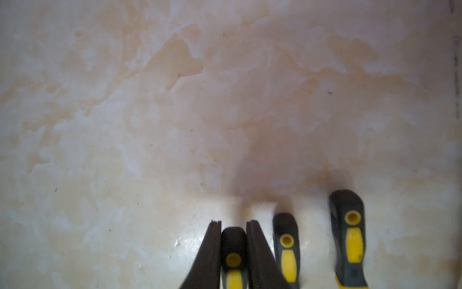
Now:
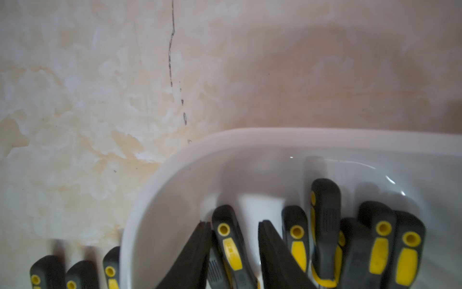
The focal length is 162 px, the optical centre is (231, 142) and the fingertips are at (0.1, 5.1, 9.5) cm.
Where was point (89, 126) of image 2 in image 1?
[294, 35]
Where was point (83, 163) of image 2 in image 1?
[281, 87]
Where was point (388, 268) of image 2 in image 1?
out of view
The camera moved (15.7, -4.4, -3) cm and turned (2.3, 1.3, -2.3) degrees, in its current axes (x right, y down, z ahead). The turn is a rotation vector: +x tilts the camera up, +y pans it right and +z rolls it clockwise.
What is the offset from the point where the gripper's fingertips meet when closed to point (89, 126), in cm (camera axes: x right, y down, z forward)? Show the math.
Match in image 1: (294, 35)
Lens distortion: small
Without the rotation = (294, 35) rotated by (-2.3, -1.3, 2.3) degrees = (292, 47)
Shift in x = 292 - 89 = 203 px
Pixels from centre = 292 - 231 = 61 px
Depth = (focal length * move right - pixels from centre * move ahead) / shift = (162 * 15.7 - 61 * (-3)) / 203 = (2543.4 - (-183)) / 203 = 2726.4 / 203 = 13.4 cm
Right of the camera = (x - centre x) * depth / focal length = (89 - 231) * 13.4 / 162 = -11.7 cm
Down from the camera = (y - centre y) * depth / focal length = (126 - 142) * 13.4 / 162 = -1.3 cm
Offset = (right, down, depth) - fingertips = (-11.7, -1.3, 13.4) - (0.1, 5.1, 9.5) = (-11.8, -6.4, 3.9) cm
Between the fingers? no
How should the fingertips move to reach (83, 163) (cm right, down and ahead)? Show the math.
Match in image 1: (281, 87)
Lens distortion: small
Without the rotation = (281, 87) rotated by (-2.3, -1.3, 2.3) degrees = (278, 96)
Shift in x = 278 - 83 = 195 px
Pixels from centre = 278 - 231 = 47 px
Depth = (focal length * move right - pixels from centre * move ahead) / shift = (162 * 15.7 - 47 * (-3)) / 195 = (2543.4 - (-141)) / 195 = 2684.4 / 195 = 13.8 cm
Right of the camera ~ -12.7 cm
Down from the camera ~ 1.6 cm
Offset = (right, down, depth) - fingertips = (-12.7, 1.6, 13.8) - (0.1, 5.1, 9.5) = (-12.8, -3.5, 4.3) cm
Between the fingers? no
